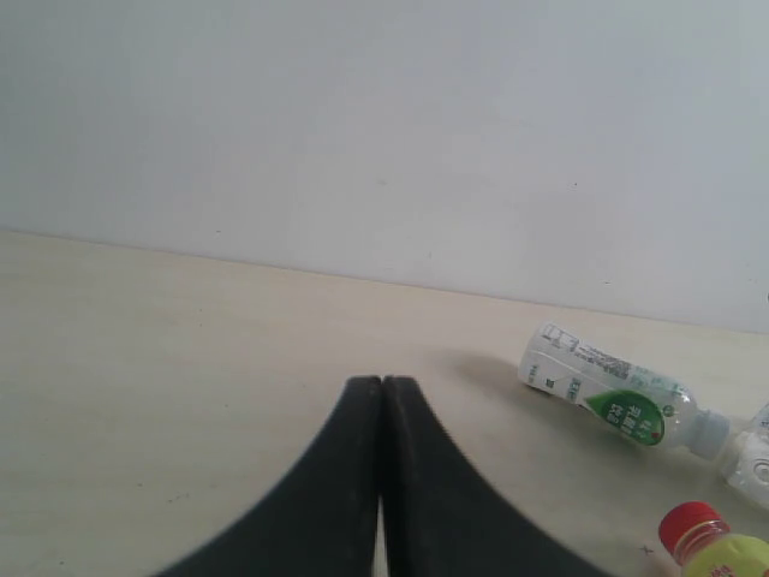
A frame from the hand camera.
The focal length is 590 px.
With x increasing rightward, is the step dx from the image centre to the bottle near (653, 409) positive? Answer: Yes.
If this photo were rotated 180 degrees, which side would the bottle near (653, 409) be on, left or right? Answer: Left.
